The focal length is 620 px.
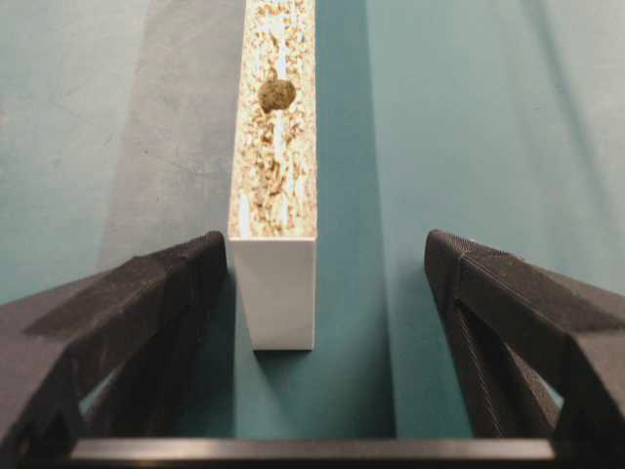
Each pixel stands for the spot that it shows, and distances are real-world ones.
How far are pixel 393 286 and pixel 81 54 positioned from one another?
5.25 inches

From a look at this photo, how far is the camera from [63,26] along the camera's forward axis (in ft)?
0.72

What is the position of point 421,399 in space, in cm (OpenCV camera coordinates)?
(3.0, 4.2, 15.5)

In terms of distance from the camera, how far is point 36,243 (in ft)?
0.58

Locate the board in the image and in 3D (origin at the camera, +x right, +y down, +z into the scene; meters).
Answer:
[278,195], at (-0.004, -0.007, 0.117)

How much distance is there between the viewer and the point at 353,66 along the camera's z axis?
211 mm

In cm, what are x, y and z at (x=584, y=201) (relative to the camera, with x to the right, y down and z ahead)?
(8.4, -0.9, 18.5)

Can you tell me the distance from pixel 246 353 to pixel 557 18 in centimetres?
16.5

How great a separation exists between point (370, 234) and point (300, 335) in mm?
42

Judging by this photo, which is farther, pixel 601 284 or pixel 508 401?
pixel 601 284

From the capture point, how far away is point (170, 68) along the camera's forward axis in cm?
21.0

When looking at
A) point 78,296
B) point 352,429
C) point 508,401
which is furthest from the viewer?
point 352,429

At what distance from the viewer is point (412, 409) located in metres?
0.15

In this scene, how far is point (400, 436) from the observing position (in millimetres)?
150

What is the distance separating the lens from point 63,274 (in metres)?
0.17

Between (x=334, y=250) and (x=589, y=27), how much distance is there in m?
0.13

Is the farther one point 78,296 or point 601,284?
point 601,284

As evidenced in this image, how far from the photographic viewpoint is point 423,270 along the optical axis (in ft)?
0.57
